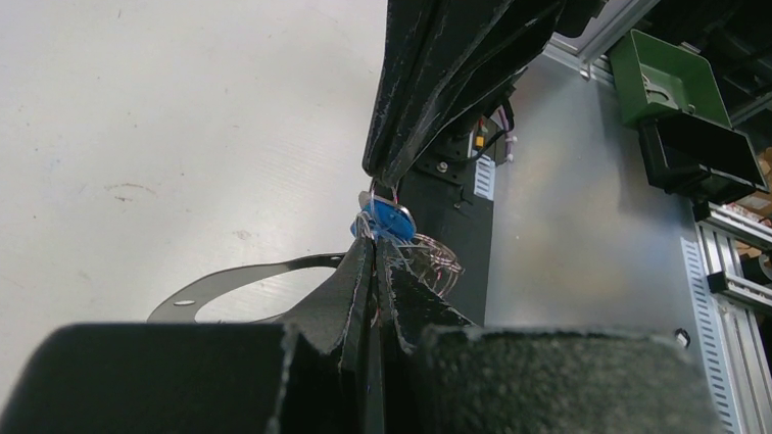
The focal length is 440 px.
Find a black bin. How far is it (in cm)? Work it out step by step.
Pixel: (727, 176)
Opposite edges: (694, 116), (710, 201)
Apparent span = √((710 − 694)² + (201 − 116)²) = 86 px
True span ≈ 14.2 cm
Distance from the camera = focal length × true span ÷ apparent span = 440 × 14.2 ÷ 86 = 72.7 cm
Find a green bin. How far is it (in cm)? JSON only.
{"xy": [664, 76], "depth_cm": 88.1}
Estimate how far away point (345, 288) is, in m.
0.098
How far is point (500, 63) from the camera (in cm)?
15.3
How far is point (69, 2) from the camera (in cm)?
50.5
